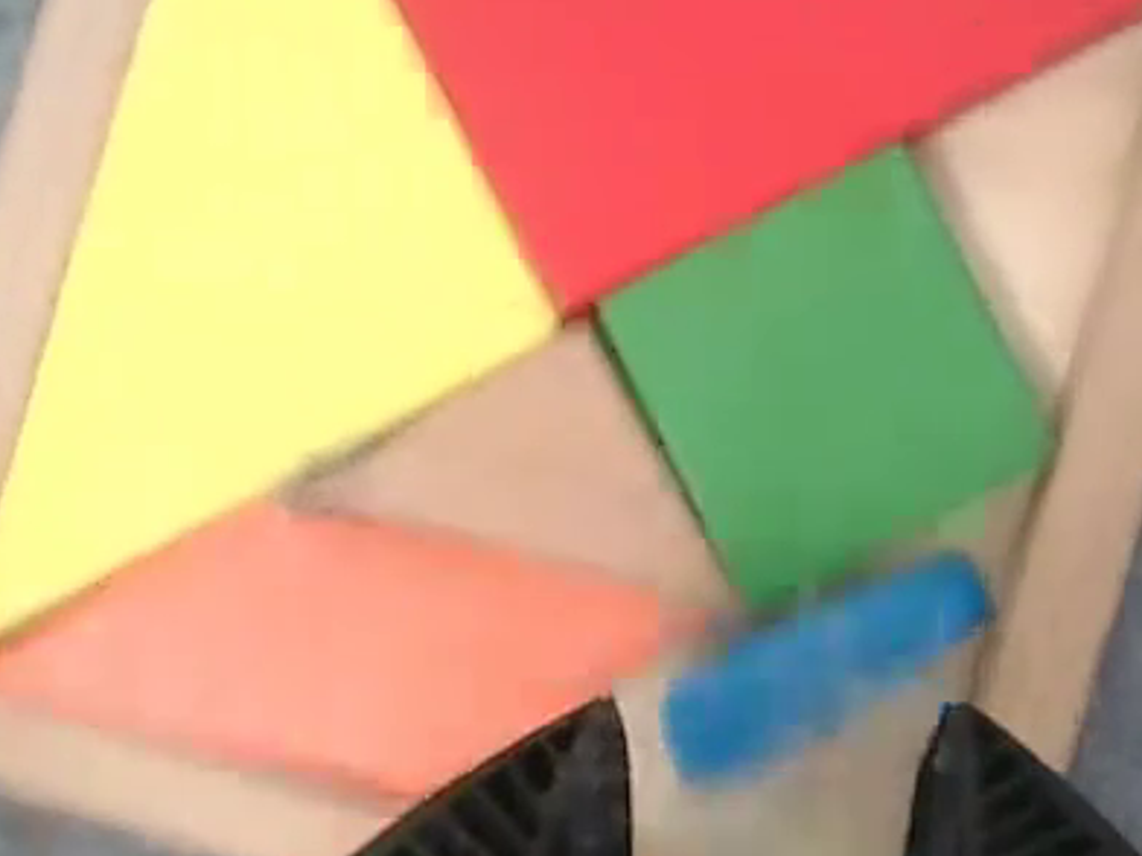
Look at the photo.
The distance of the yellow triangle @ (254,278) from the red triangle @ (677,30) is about 5.4 centimeters.
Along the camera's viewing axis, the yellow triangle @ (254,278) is 14.8 centimeters out.
